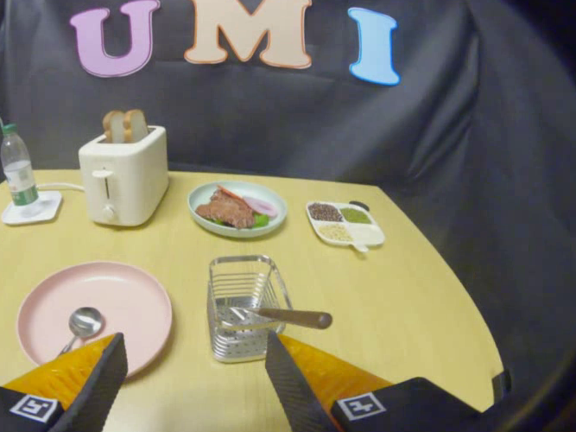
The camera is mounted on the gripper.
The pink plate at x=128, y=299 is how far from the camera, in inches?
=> 12.5 inches.
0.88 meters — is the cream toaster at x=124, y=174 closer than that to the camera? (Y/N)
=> Y.
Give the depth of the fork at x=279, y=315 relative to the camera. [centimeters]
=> 22.8 centimeters.
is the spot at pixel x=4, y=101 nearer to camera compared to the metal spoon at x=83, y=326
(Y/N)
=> N.
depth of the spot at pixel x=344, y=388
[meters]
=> 0.090 meters.
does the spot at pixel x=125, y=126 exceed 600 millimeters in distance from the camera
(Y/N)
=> N.
